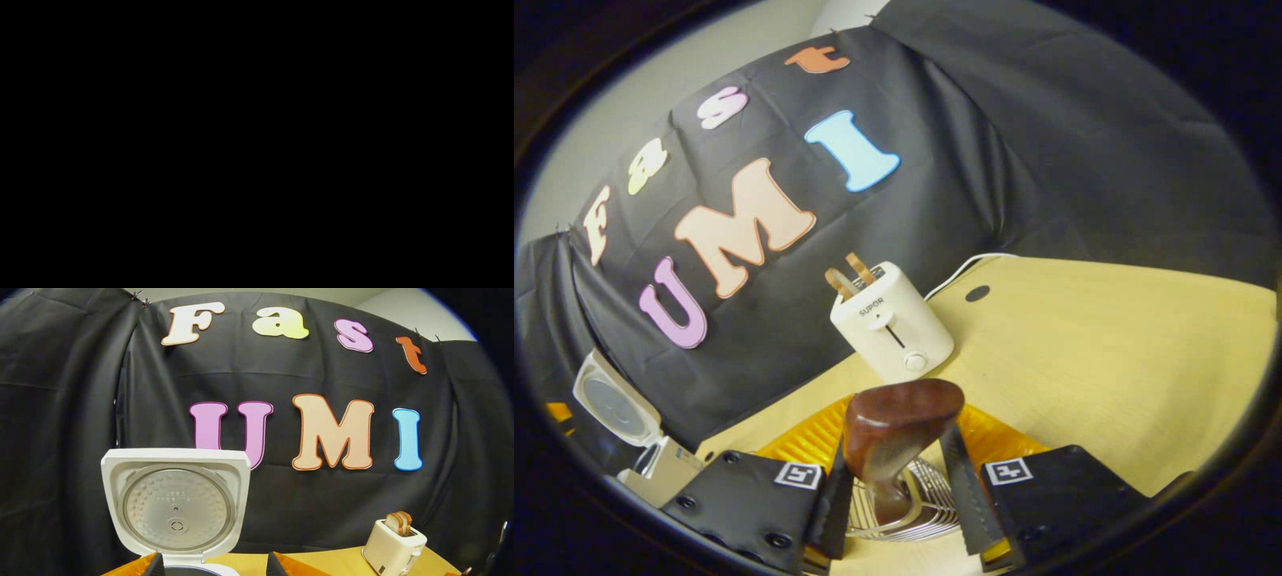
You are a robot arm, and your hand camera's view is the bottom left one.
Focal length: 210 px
> How far off is point (299, 422) from whoever took this picture in centimeters? Reply in plain English.
The distance from the camera to point (299, 422) comes out to 68.7 centimeters.
> point (357, 442) or point (211, 538) nearer to camera
Reply in plain English.
The nearer to the camera, of point (357, 442) and point (211, 538), is point (211, 538).
> How far is it from point (317, 356) over to point (183, 476) in centimeters? Reply in plain English.
distance from point (317, 356) to point (183, 476) is roughly 69.5 centimeters
> How far from point (357, 442) is point (229, 359) in centimeters? Reply in plain English.
The real-world distance between point (229, 359) and point (357, 442) is approximately 58.5 centimeters.
> Let me know whether point (229, 359) is farther from the camera than 32 centimeters. (Y/N)
Y
